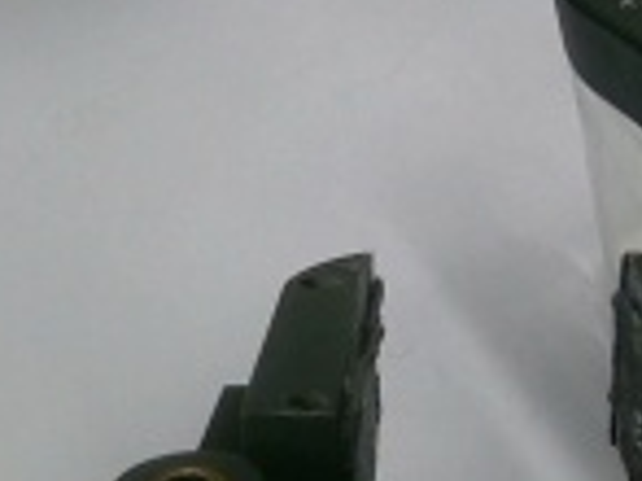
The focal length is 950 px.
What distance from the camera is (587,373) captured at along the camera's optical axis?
0.542 ft

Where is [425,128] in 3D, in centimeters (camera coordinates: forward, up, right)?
(21.2, 2.5, 2.4)

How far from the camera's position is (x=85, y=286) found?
0.218 m

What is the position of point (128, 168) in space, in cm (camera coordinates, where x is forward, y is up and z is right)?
(23.6, 1.7, -4.5)

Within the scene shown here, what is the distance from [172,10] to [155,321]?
10.0 centimetres

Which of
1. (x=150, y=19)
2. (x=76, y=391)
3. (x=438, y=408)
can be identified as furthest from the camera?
(x=150, y=19)

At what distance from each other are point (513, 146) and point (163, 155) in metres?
0.085

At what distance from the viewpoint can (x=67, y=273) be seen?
0.222m

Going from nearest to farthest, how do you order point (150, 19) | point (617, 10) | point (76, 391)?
point (617, 10)
point (76, 391)
point (150, 19)

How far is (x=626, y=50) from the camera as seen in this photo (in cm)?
9.8

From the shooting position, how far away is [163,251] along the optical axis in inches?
8.53

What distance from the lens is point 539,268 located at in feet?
0.595

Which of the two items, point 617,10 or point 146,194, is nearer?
point 617,10

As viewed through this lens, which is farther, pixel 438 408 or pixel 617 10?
pixel 438 408

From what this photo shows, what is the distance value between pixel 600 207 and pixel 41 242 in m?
0.130

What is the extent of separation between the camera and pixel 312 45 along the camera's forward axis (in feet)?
0.787

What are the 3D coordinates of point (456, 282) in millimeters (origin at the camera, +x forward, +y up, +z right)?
(186, -8, 27)

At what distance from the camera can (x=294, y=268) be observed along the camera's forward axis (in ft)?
0.662

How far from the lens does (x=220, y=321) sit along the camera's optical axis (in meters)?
0.200

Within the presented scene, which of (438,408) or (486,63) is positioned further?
(486,63)

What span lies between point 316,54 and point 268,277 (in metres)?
0.065

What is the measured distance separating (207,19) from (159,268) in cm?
7.9

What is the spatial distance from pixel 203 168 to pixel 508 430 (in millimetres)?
101
